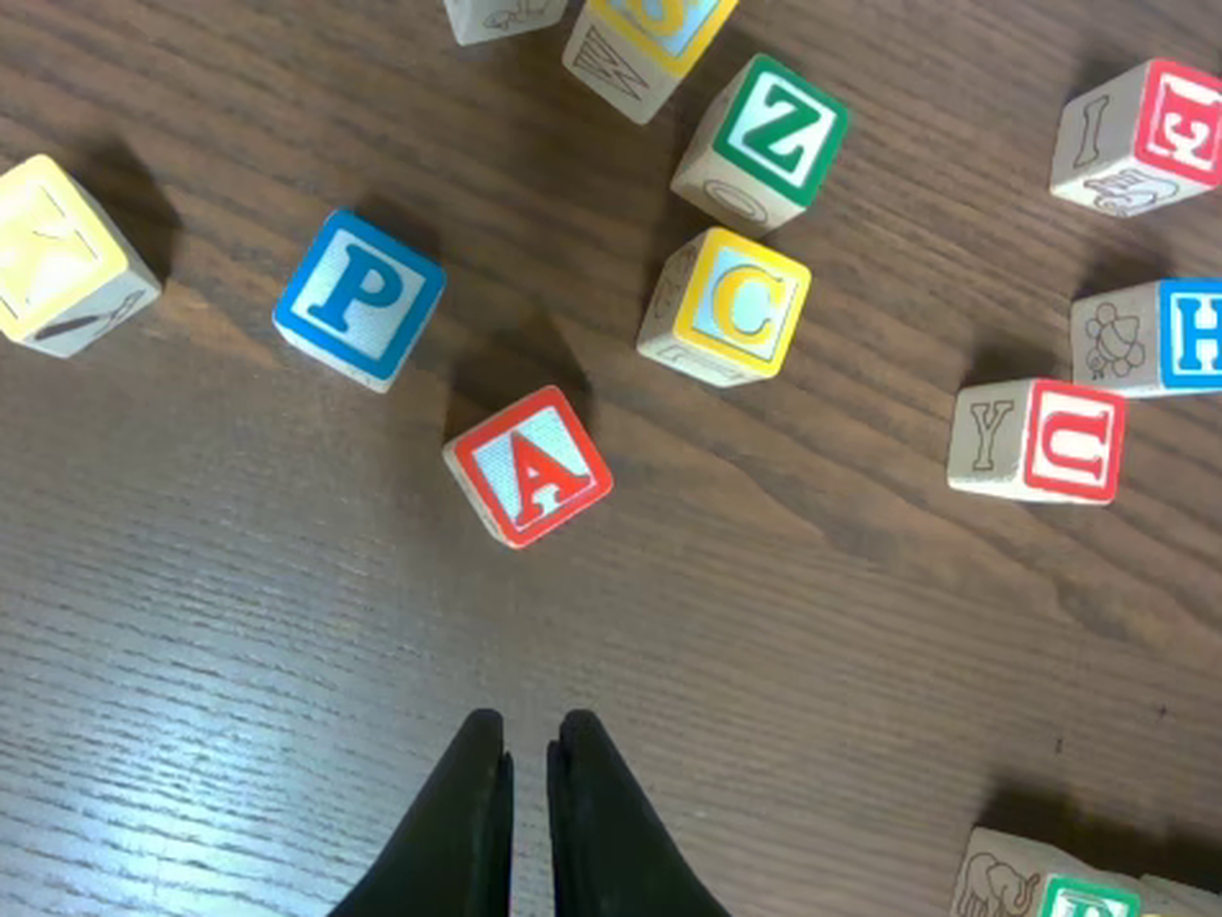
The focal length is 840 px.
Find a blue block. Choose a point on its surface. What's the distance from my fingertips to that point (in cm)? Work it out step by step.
Where the fingertips would meet: at (516, 758), depth ≈ 9.5 cm
Blue block: at (1205, 306), depth ≈ 23.0 cm
Ahead = object depth − fingertip depth = 23.0 − 9.5 = 13.5 cm
Right of the fingertips ≈ 19.1 cm
Down from the fingertips ≈ -7.7 cm
Total distance = √(ahead² + right² + down²) = √(13.5² + 19.1² + (-7.7)²) = 24.6 cm
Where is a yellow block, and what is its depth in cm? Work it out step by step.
Location: (750, 283)
Edges: (723, 358), (763, 247)
Span in pixels = √((763 − 723)² + (358 − 247)²) = 118 px
Actual span ≈ 3.0 cm
Depth = focal length × actual span / span in pixels = 840 × 3.0 / 118 = 21.4 cm
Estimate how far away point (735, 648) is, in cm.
23.8
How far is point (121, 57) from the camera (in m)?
0.211
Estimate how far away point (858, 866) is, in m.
0.244
